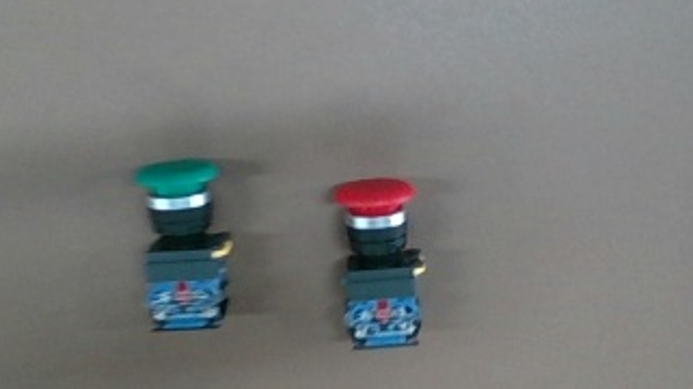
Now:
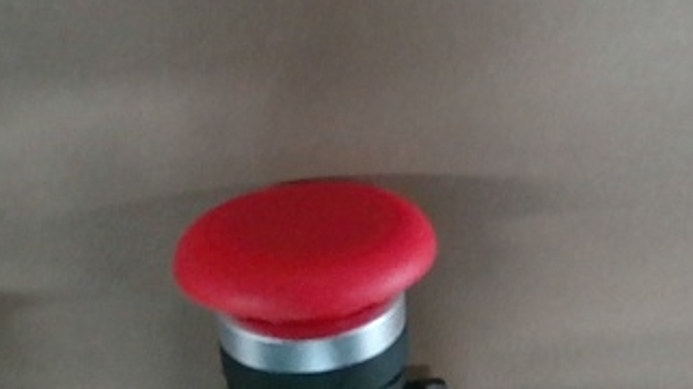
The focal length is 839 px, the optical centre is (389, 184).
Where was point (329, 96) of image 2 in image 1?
[378, 161]
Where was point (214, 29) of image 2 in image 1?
[342, 140]
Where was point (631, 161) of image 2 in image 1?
[477, 181]
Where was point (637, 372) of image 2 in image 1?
[487, 259]
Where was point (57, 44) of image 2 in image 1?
[291, 145]
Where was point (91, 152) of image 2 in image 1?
[299, 181]
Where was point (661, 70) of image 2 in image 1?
[484, 151]
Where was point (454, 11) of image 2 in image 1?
[417, 133]
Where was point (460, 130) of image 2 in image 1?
[421, 172]
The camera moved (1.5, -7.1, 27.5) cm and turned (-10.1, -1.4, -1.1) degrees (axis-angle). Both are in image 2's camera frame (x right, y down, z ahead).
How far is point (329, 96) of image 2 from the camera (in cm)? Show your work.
Match in image 1: (378, 161)
Lens distortion: small
Corrected for the turn = (378, 161) rotated by (10.1, 1.4, 1.1) degrees = (400, 11)
Parallax in y = 11 − 96 = -85 px
Pixels from centre = 11 − 184 = -173 px
Depth = (focal length × move down − pixels from centre × move ahead) ÷ parallax = (839 × (-7.1) − (-173) × 27.5) ÷ (-85) = (-5956.9 − (-4757.5)) ÷ (-85) = -1199.4 ÷ (-85) = 14.1 cm
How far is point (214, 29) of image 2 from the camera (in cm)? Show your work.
Match in image 1: (342, 140)
Lens distortion: small
Corrected for the turn = (342, 140) rotated by (10.1, 1.4, 1.1) degrees = (364, -12)
Parallax in x = 364 − 214 = 150 px
Pixels from centre = 364 − 389 = -25 px
Depth = (focal length × move right − pixels from centre × move ahead) ÷ parallax = (839 × 1.5 − (-25) × 27.5) ÷ 150 = (1258.5 − (-687.5)) ÷ 150 = 1946 ÷ 150 = 13.0 cm
